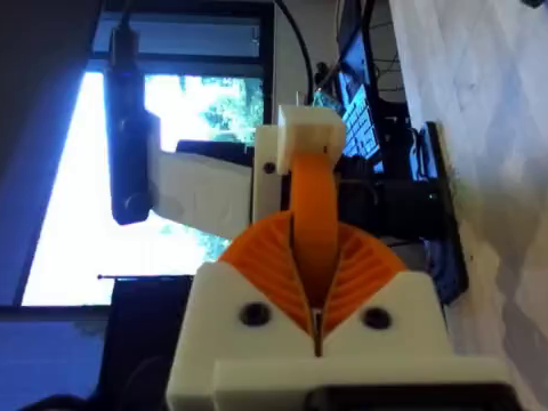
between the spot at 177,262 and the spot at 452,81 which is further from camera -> spot at 177,262
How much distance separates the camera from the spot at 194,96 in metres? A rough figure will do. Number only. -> 3.4
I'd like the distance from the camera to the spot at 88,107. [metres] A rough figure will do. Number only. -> 3.1
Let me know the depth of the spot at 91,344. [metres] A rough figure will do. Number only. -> 2.4
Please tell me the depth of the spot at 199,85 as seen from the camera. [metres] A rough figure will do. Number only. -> 3.4
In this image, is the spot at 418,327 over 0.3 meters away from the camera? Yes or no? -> No.
